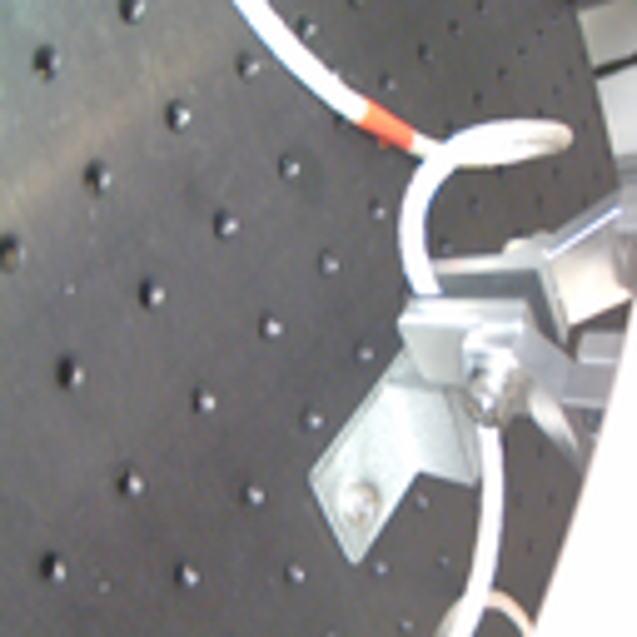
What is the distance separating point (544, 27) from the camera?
0.245m

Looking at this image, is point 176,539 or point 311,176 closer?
point 176,539

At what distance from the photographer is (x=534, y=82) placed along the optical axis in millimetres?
235

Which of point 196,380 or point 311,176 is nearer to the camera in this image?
point 196,380

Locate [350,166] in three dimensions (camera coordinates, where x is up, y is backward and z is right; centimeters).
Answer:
(3.7, -16.3, 1.1)

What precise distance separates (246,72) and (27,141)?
0.064m

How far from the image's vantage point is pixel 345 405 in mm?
162

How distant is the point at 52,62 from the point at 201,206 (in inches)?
1.86

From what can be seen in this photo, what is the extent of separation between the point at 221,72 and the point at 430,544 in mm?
140

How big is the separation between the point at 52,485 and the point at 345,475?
8.5cm

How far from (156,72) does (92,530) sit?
86 mm

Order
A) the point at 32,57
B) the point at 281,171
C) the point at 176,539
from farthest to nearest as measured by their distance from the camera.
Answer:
the point at 281,171 > the point at 176,539 > the point at 32,57

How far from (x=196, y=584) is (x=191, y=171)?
8.1 cm

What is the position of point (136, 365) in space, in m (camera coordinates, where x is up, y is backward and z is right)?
(-0.008, -0.123, -0.043)

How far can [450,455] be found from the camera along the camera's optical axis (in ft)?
0.524

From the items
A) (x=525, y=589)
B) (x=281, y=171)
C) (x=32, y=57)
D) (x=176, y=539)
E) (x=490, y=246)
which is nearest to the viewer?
(x=32, y=57)

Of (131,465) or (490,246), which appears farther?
(490,246)

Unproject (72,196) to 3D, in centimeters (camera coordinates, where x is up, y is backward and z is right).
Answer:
(2.2, -11.3, -5.6)

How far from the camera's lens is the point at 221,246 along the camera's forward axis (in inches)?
5.38

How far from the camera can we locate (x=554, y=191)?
24.4 cm

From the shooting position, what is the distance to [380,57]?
172 millimetres

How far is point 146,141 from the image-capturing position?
4.88 inches

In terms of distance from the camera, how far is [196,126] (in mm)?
132
